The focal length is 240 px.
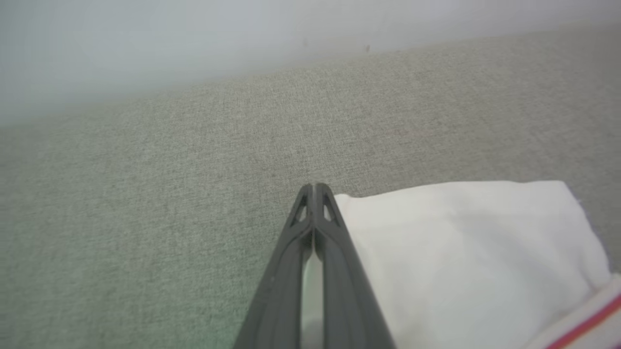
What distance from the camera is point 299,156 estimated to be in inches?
4.92

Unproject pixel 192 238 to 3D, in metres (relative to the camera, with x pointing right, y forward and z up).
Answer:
(-0.054, 0.105, -0.024)

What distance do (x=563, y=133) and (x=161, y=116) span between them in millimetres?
244

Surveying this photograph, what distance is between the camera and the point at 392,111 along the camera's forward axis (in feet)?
0.46

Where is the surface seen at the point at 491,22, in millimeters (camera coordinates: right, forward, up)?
(279, 348, 254)

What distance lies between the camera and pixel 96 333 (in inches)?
3.47

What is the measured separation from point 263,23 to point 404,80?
21.8 cm

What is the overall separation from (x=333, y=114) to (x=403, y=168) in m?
0.05

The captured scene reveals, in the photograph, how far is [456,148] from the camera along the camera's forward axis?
127mm

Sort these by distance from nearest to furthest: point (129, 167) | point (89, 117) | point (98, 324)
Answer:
1. point (98, 324)
2. point (129, 167)
3. point (89, 117)

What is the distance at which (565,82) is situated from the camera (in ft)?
0.51

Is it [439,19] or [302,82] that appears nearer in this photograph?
[302,82]

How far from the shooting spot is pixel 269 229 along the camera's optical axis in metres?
0.11

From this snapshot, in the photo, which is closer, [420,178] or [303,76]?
[420,178]

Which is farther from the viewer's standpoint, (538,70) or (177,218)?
(538,70)

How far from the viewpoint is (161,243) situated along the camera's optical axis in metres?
0.10

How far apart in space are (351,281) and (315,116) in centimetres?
10.1

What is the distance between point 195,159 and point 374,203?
0.10m

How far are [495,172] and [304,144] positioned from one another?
101 millimetres

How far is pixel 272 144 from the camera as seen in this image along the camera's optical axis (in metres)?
0.13

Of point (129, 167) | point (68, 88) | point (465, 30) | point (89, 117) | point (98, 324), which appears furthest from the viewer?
point (465, 30)

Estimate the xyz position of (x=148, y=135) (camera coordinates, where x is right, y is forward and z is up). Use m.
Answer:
(-0.096, 0.135, 0.029)

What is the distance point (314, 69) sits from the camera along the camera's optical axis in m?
0.16
